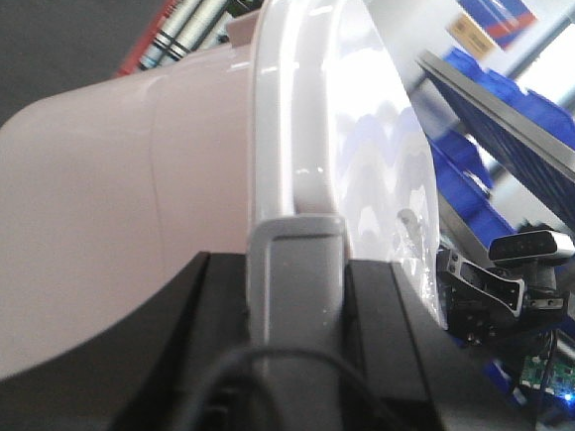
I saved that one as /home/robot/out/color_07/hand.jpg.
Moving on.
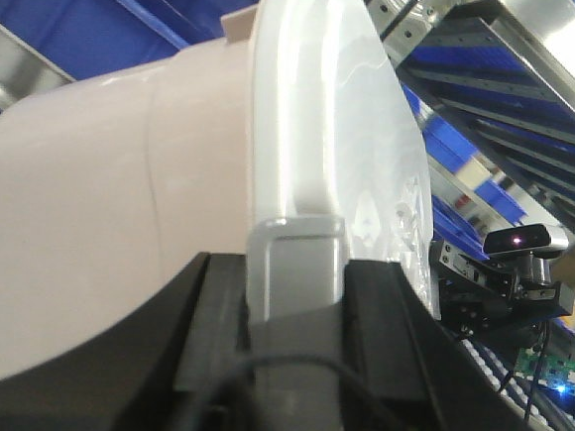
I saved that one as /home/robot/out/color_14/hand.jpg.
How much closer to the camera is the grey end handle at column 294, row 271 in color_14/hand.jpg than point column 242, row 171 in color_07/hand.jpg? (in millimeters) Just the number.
42
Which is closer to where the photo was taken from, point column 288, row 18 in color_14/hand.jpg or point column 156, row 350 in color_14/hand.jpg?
point column 156, row 350 in color_14/hand.jpg
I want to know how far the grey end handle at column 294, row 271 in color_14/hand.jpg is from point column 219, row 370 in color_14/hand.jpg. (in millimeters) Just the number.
24
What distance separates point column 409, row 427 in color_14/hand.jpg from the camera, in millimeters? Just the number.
72
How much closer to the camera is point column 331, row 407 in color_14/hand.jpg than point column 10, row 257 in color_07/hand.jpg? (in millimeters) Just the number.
80
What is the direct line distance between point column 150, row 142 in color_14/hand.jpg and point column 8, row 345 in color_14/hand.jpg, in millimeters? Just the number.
88
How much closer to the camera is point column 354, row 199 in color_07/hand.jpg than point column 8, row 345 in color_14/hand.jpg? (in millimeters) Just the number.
35
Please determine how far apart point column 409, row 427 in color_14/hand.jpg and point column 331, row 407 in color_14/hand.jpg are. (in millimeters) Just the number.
21
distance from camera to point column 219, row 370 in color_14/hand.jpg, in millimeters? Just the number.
81
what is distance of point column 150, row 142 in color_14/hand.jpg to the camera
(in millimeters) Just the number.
151
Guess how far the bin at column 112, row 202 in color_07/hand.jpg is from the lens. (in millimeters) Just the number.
155
